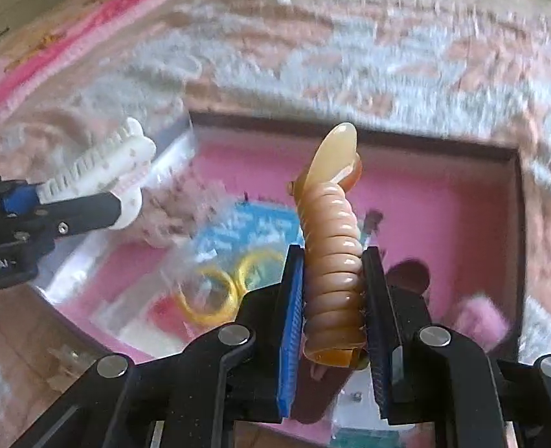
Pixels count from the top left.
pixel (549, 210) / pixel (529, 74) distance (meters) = 0.24
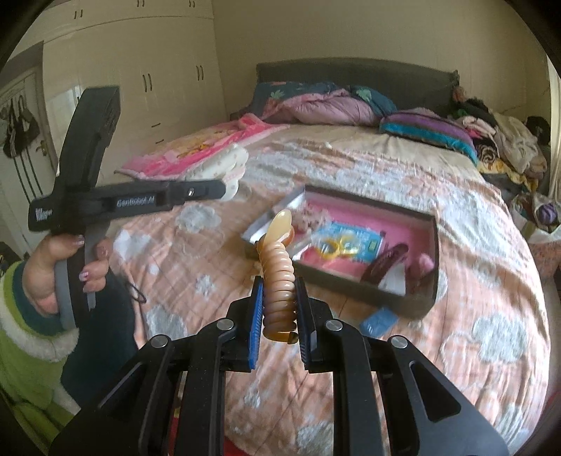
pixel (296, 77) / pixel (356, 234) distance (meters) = 2.20
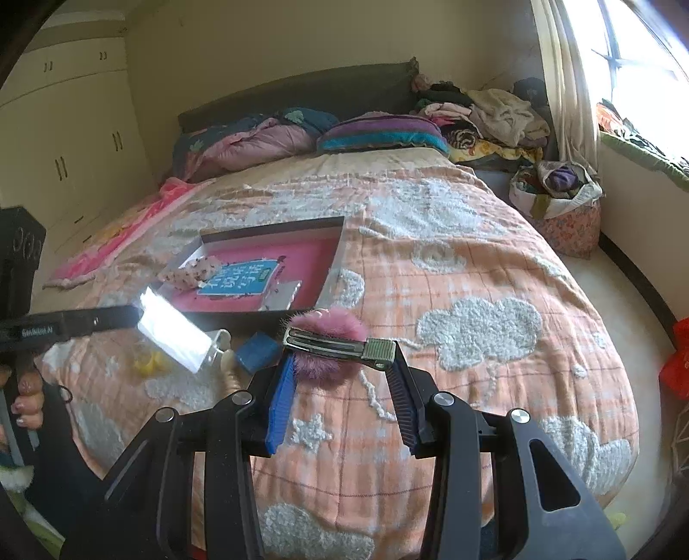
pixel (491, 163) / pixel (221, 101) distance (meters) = 2.21
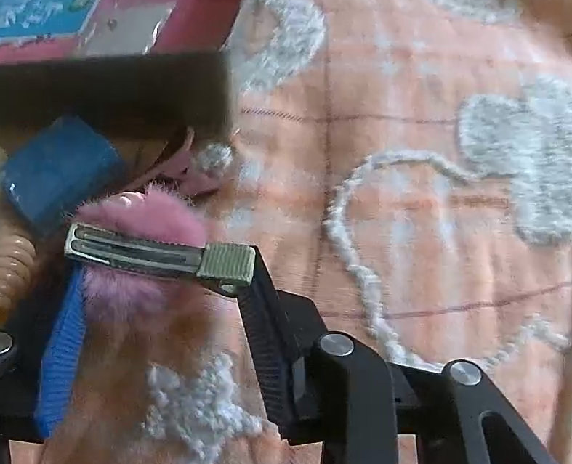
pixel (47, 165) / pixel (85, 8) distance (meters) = 0.14
